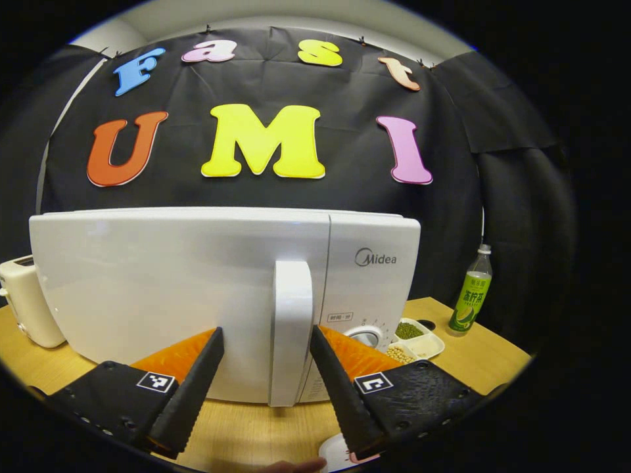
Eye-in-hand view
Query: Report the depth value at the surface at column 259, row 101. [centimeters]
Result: 51.4
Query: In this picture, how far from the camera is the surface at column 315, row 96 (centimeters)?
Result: 55.5
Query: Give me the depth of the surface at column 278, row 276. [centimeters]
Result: 10.9
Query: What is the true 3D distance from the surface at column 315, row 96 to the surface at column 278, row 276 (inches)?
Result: 28.0
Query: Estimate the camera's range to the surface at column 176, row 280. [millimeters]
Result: 108
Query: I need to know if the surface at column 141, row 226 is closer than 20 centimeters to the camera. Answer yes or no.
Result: Yes
